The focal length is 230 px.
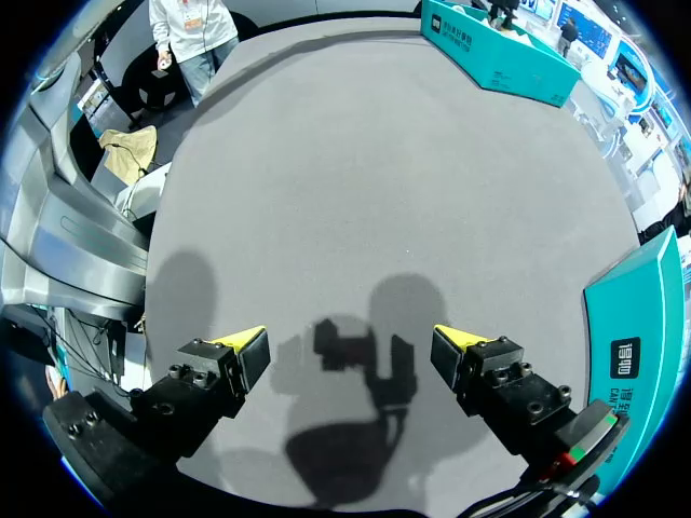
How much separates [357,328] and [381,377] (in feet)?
0.174

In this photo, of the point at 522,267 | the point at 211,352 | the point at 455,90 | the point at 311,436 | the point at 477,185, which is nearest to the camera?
the point at 211,352

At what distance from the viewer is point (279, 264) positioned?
0.759 ft

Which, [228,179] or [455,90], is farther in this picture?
[455,90]

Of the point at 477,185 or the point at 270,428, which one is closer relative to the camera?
the point at 270,428

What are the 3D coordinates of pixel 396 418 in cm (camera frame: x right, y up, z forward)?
(4.4, -16.2, 17.1)

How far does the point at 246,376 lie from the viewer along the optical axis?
77 mm

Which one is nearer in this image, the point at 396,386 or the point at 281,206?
the point at 396,386

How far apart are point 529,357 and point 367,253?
0.732ft

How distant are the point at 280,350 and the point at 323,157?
0.231 meters

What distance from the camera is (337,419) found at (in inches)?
6.88

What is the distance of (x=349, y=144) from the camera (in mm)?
279

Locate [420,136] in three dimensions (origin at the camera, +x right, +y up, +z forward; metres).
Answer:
(0.096, 0.154, 0.278)

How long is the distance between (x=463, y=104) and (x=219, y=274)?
452 mm

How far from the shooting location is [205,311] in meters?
0.218

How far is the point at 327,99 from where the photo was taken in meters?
0.319

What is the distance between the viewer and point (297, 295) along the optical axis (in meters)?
0.219

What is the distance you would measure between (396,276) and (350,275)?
1.79 inches

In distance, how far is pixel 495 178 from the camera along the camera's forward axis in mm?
249

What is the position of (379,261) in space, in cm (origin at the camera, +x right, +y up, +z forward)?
(2.9, -1.3, 22.5)

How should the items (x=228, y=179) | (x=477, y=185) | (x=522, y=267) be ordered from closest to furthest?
(x=522, y=267)
(x=477, y=185)
(x=228, y=179)

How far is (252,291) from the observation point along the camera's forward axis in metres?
0.223

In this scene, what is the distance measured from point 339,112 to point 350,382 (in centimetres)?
35.2
